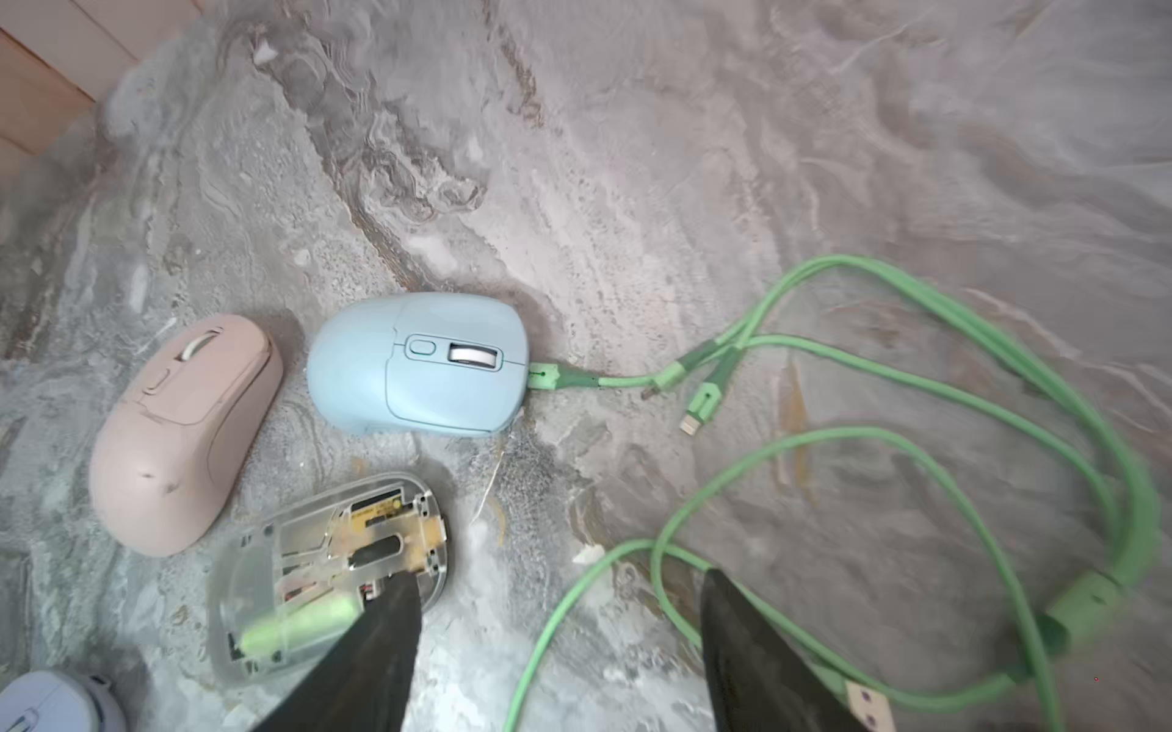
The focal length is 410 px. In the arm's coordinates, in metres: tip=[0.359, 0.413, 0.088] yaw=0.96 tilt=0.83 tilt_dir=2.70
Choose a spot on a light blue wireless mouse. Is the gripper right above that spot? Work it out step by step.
Light blue wireless mouse: pixel (419, 365)
Spot straight below the gripper: (596, 565)
Offset right in the image ≈ -0.070 m
Offset up in the image ≈ 0.071 m
Image right, in the arm's axes = (cos(yaw), sin(yaw)) = (cos(0.96), sin(0.96)) = (0.574, 0.819)
Image up, in the arm's axes = (-sin(yaw), cos(yaw)) = (-0.819, 0.574)
Move = offset right * image right + offset up * image up = -0.070 * (0.574, 0.819) + 0.071 * (-0.819, 0.574) = (-0.098, -0.017) m
New position = tip + move = (0.359, 0.413) + (-0.098, -0.017) = (0.261, 0.396) m
Length of the move = sqrt((-0.098)^2 + (-0.017)^2) = 0.099 m
Lined up (within 0.02 m)? 0.099 >= 0.02, so no
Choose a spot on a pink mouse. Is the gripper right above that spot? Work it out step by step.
Pink mouse: pixel (184, 437)
Spot straight below the gripper: (596, 565)
Offset right in the image ≈ -0.175 m
Offset up in the image ≈ 0.045 m
Image right, in the arm's axes = (cos(yaw), sin(yaw)) = (cos(0.96), sin(0.96)) = (0.574, 0.819)
Image up, in the arm's axes = (-sin(yaw), cos(yaw)) = (-0.819, 0.574)
Move = offset right * image right + offset up * image up = -0.175 * (0.574, 0.819) + 0.045 * (-0.819, 0.574) = (-0.137, -0.117) m
New position = tip + move = (0.359, 0.413) + (-0.137, -0.117) = (0.222, 0.296) m
Length of the move = sqrt((-0.137)^2 + (-0.117)^2) = 0.180 m
Lined up (within 0.02 m)? 0.180 >= 0.02, so no
